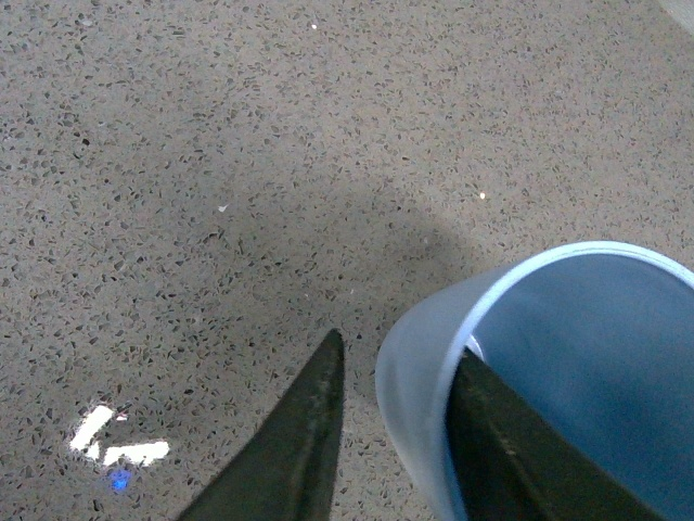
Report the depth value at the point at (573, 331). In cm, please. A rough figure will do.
It's roughly 14 centimetres from the lens.
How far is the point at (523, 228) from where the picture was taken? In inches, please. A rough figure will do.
It's 9 inches away.
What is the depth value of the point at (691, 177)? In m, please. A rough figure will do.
Estimated at 0.27 metres.
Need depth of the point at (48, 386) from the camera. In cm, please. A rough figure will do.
15 centimetres, roughly.
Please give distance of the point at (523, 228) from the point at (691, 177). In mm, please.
approx 142 millimetres
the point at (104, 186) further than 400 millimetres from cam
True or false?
false
